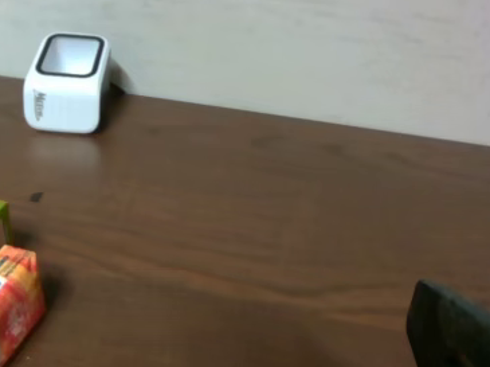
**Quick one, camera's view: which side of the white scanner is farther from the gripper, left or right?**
left

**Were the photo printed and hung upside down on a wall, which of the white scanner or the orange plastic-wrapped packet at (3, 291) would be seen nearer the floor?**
the white scanner

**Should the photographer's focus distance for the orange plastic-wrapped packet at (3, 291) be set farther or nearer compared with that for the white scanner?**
nearer

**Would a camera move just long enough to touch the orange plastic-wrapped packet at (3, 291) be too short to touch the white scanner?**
yes

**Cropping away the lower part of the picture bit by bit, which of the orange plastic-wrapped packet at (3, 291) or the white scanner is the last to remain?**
the white scanner

